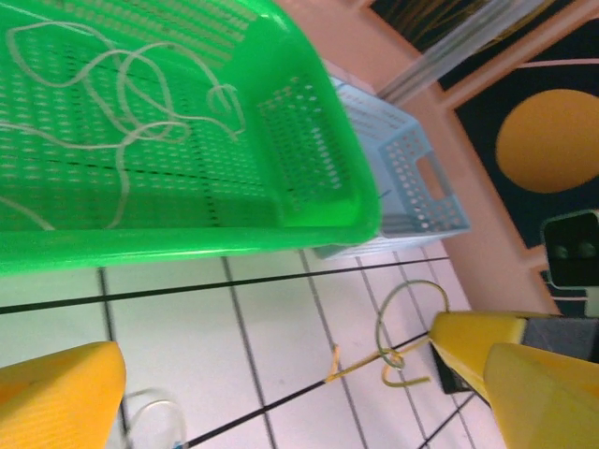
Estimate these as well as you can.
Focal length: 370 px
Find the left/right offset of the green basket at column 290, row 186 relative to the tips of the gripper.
1.1 centimetres left
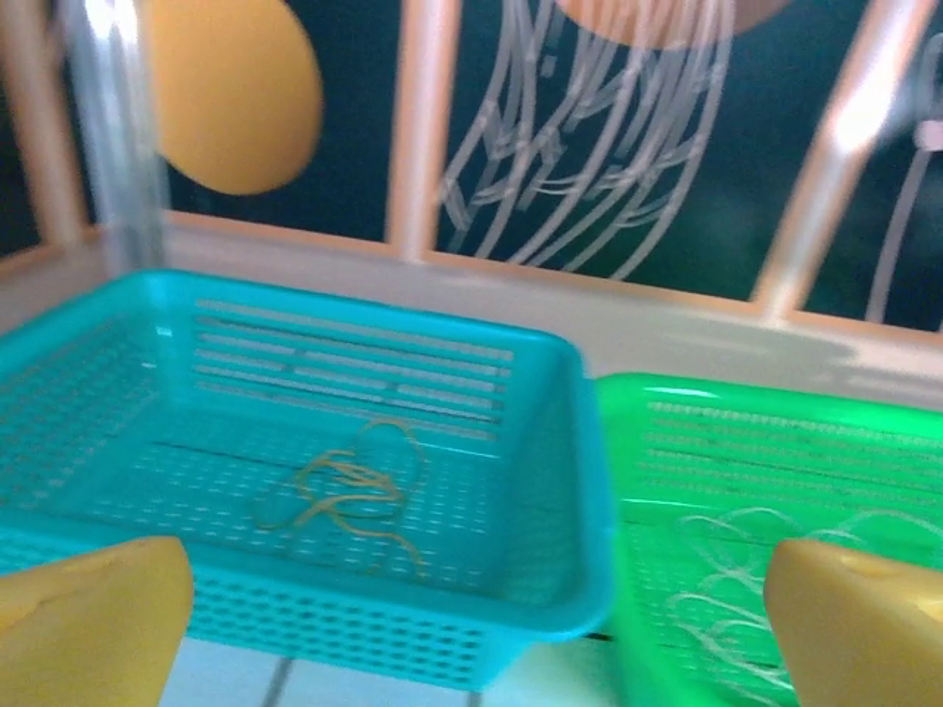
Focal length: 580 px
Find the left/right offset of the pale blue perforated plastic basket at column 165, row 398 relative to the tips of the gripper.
24.4 centimetres left
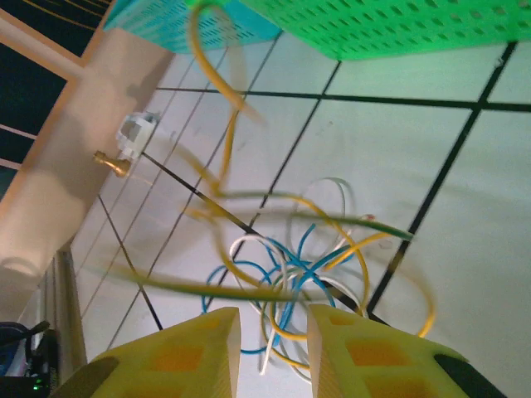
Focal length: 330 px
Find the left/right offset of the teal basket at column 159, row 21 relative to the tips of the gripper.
11.5 centimetres left
